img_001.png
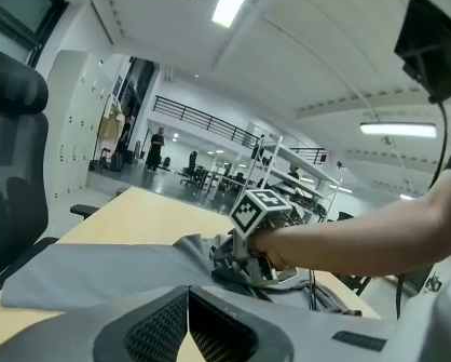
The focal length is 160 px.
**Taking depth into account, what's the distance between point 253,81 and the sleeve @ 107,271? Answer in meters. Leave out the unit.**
3.55

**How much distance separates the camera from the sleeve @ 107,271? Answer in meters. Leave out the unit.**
0.19

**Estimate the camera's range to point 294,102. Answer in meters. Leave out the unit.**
3.19

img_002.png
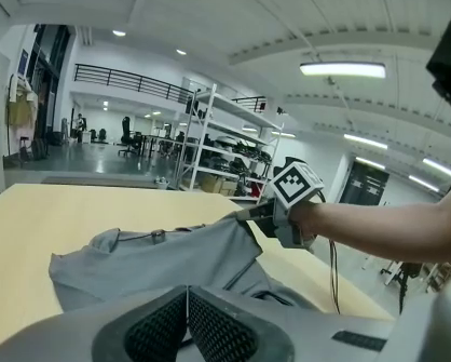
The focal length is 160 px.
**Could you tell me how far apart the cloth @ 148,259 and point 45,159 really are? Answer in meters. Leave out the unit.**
3.92

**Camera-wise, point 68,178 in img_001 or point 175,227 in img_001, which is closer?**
point 175,227 in img_001

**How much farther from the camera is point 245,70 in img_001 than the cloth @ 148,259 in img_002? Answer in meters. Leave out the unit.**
2.49

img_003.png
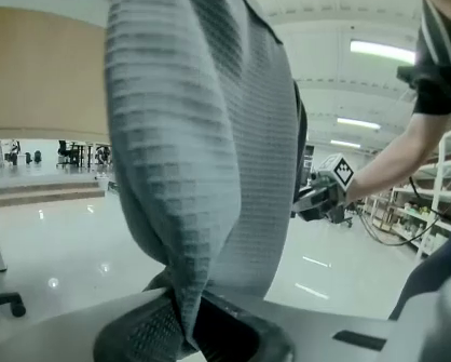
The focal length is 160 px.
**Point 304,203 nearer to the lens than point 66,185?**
yes

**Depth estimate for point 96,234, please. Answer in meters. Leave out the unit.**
0.94

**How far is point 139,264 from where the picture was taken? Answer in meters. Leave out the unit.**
0.76

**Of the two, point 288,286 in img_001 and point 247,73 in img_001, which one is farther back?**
point 247,73 in img_001

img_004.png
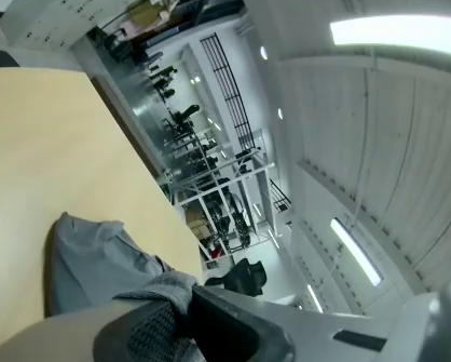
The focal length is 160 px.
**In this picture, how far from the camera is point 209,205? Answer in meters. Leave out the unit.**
3.14

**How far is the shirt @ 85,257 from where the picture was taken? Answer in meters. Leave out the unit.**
0.17

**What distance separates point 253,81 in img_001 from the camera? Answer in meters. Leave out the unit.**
3.00

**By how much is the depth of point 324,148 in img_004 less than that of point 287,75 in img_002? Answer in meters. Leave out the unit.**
0.47

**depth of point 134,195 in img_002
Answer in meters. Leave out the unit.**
0.57

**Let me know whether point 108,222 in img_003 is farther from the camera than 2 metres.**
no

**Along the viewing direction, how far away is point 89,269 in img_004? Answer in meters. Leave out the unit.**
0.17

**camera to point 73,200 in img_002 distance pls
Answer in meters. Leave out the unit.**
0.38

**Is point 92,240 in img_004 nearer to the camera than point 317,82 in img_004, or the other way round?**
point 92,240 in img_004

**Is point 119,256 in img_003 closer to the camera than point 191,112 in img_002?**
yes

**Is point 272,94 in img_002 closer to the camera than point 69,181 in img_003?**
no

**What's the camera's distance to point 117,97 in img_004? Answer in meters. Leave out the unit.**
2.02

